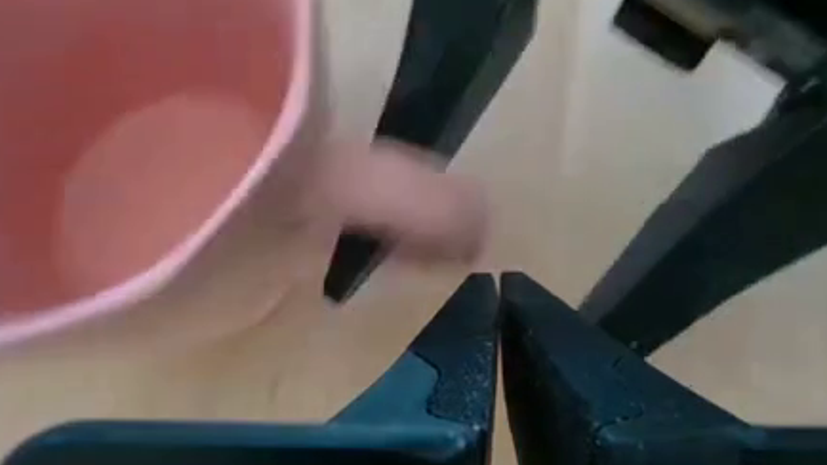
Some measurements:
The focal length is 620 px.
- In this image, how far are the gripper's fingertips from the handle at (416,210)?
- approximately 2.1 centimeters
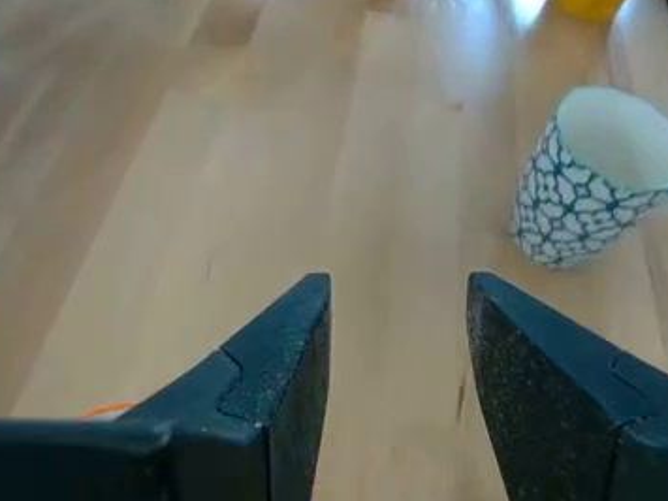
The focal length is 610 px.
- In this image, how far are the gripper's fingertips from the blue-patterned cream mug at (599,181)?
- approximately 27.3 centimeters
